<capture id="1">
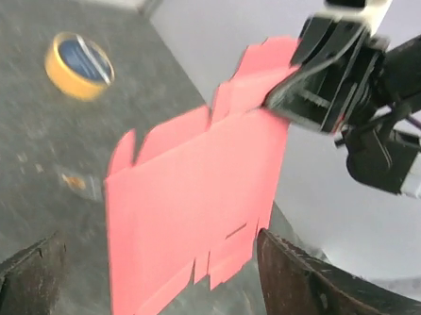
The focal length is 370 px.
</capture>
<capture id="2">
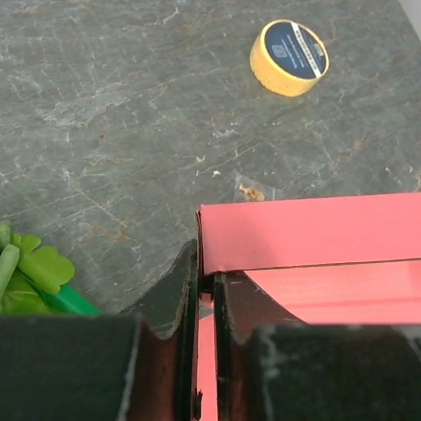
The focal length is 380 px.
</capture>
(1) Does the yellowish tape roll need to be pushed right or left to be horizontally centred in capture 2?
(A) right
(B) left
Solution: (B) left
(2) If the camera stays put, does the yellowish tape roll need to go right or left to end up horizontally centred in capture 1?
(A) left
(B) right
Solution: (B) right
